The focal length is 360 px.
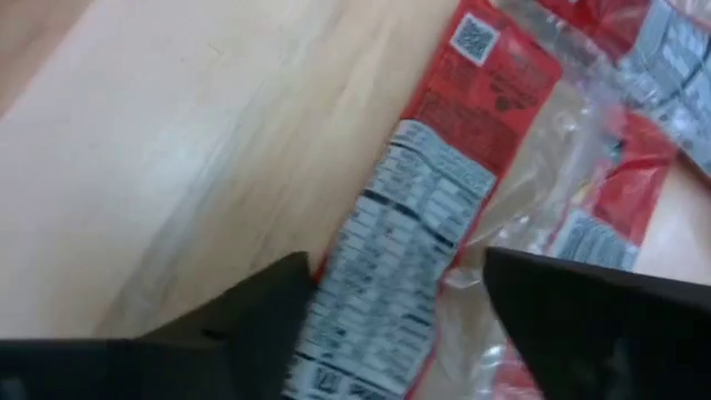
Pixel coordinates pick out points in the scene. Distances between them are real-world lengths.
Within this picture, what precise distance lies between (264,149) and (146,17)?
0.040 metres

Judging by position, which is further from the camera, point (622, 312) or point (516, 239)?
point (516, 239)

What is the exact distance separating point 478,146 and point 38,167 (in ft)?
0.367

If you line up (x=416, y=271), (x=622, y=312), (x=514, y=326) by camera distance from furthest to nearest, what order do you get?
(x=416, y=271), (x=514, y=326), (x=622, y=312)

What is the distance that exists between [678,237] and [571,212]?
5.2 cm

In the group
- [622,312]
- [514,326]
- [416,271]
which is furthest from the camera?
[416,271]

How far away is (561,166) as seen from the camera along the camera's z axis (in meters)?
0.112

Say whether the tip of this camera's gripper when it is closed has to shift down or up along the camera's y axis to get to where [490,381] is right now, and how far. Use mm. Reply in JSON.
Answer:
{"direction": "down", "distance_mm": 36}

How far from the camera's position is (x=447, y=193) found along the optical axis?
0.108 metres

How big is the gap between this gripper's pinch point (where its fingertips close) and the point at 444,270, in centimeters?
1.6

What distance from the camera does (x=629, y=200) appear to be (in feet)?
0.387

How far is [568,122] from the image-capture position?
0.360 feet

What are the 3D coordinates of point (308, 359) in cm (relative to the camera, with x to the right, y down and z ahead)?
(-1.4, 4.2, 9.8)

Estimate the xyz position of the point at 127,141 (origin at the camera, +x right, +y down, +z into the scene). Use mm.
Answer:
(-54, -15, 83)

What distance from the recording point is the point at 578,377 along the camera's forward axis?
0.214 ft

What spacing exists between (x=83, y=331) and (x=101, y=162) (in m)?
0.041

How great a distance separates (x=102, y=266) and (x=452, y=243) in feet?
0.303

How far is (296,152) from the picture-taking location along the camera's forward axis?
0.309 ft

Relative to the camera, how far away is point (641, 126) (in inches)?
4.55

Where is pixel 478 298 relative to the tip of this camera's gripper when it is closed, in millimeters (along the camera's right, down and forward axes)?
(27, 10, 2)

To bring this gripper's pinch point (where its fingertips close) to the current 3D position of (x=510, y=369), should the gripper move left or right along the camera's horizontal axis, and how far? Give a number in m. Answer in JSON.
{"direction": "right", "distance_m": 0.038}

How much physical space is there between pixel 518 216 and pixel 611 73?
5.1 centimetres

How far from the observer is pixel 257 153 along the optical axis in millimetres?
92

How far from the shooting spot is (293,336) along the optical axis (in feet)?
0.292

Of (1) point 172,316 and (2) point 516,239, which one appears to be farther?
(2) point 516,239

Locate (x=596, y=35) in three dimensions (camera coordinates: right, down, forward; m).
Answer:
(0.074, -0.053, 0.110)

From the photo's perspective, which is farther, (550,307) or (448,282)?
(448,282)
